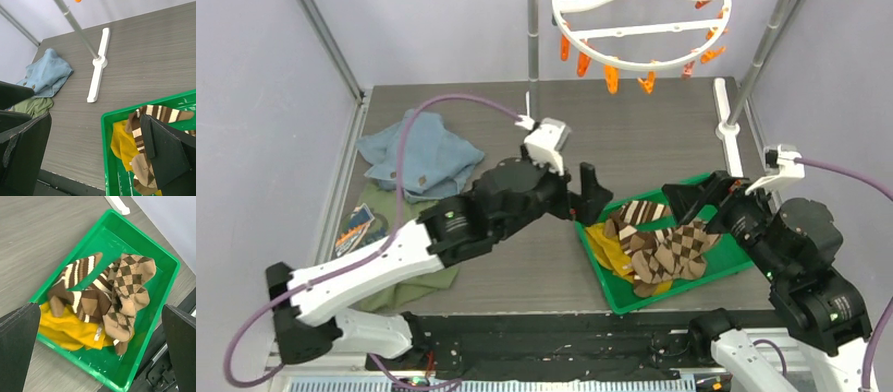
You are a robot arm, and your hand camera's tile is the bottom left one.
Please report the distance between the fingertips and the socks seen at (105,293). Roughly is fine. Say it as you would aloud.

Thirty-three centimetres

